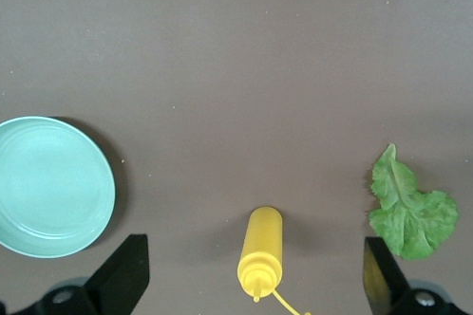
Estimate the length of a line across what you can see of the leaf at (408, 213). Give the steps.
Physical size ≈ 13.4 cm
Edge pixels: (372, 179), (440, 242)
Size in pixels = √((440 - 372)² + (242 - 179)²) = 93 px
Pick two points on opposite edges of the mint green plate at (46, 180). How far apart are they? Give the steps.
Physical size ≈ 19.7 cm
Edge pixels: (46, 118), (46, 257)
Size in pixels = 257 - 118 = 139 px
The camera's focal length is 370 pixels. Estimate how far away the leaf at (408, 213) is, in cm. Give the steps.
Depth = focal length × physical size / size in pixels = 370 × 13.4 / 93 = 53.3 cm
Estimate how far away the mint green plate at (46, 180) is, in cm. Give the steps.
Depth = focal length × physical size / size in pixels = 370 × 19.7 / 139 = 52.4 cm
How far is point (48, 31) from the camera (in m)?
0.487
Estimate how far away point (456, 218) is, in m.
0.510
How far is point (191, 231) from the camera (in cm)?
52.5
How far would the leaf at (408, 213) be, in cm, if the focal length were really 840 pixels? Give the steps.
Depth = focal length × physical size / size in pixels = 840 × 13.4 / 93 = 121.0 cm
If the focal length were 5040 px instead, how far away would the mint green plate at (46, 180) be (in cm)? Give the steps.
Depth = focal length × physical size / size in pixels = 5040 × 19.7 / 139 = 714.3 cm
